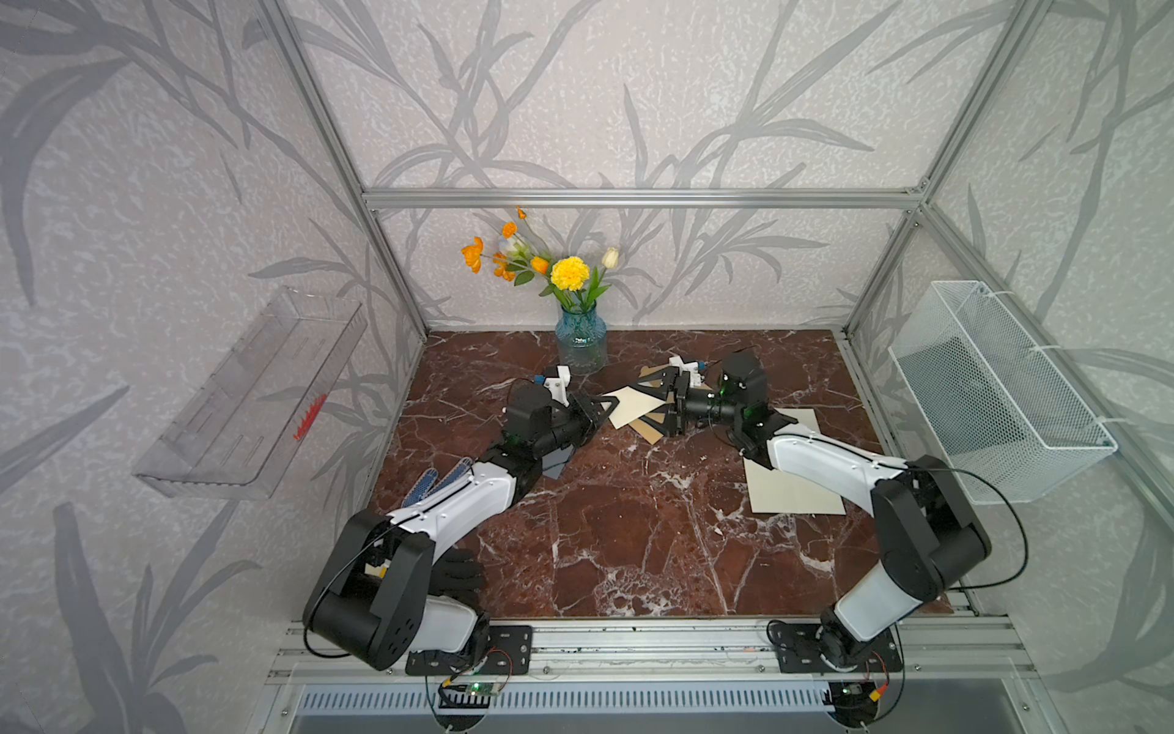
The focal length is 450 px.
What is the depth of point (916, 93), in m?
0.829
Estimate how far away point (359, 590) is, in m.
0.447
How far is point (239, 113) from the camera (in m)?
0.680
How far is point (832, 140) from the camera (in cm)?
89.5
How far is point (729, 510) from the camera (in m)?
0.907
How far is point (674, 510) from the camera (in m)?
0.912
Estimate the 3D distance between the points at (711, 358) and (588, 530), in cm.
53.7
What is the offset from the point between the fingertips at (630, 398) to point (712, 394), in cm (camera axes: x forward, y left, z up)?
-5.2, -13.4, 1.0
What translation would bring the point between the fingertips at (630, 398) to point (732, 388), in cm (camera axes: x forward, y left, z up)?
-10.9, -15.2, 2.3
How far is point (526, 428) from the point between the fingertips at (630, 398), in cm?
21.2
